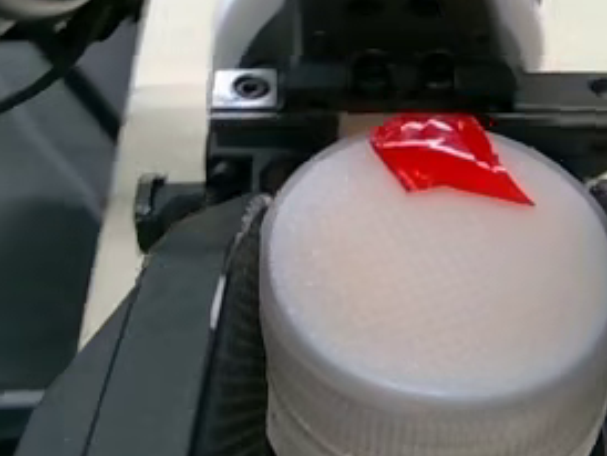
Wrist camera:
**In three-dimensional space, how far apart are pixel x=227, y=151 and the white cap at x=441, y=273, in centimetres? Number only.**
6.2

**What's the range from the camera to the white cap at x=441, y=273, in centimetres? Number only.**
8.2

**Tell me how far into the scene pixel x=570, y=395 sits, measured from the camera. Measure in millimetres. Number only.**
77

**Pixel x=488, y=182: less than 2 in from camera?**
No

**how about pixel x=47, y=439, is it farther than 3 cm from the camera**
Yes

